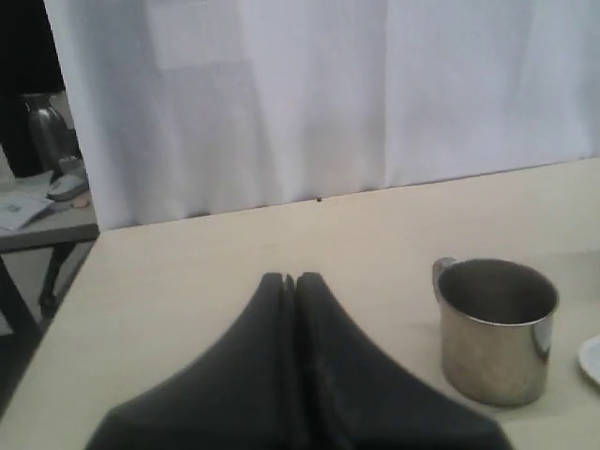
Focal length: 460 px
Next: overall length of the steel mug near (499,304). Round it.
10 cm.

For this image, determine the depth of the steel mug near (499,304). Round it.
37 cm.

